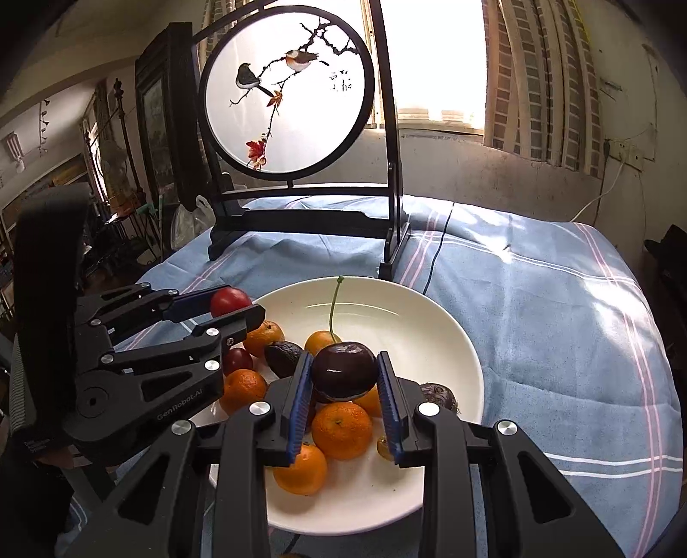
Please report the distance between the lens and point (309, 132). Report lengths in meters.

~0.332 meters

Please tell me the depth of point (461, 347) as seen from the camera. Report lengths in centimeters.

~21.2 centimeters

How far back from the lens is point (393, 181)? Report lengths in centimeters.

~32.4 centimeters

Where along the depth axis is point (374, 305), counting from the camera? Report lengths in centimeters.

~28.5 centimeters

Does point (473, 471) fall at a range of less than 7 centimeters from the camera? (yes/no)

no

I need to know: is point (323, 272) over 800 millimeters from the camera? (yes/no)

no

